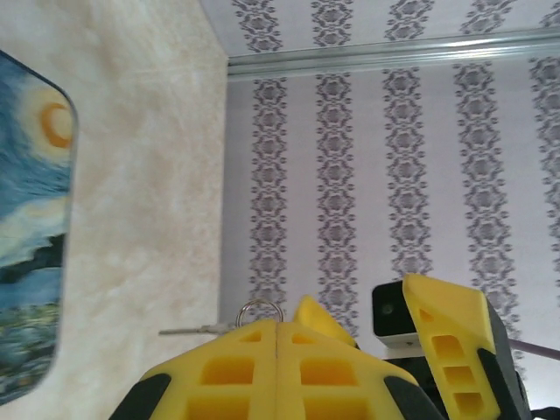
The spot at x=28, y=177 is at a depth of 5in.
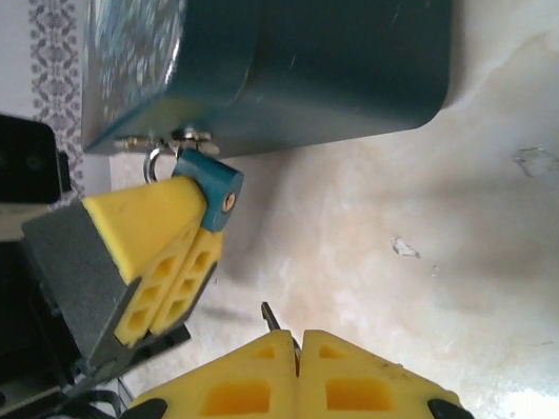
The spot at x=1, y=400 is at a depth of 6in.
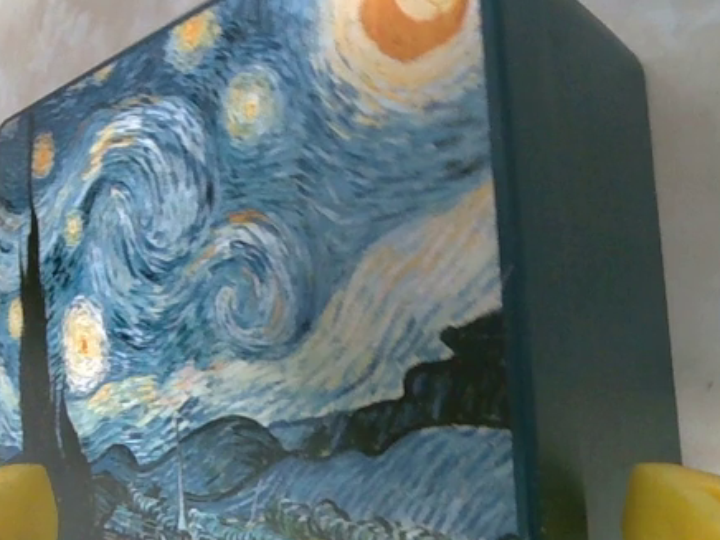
The box located at x=303, y=278 is at a depth of 4in.
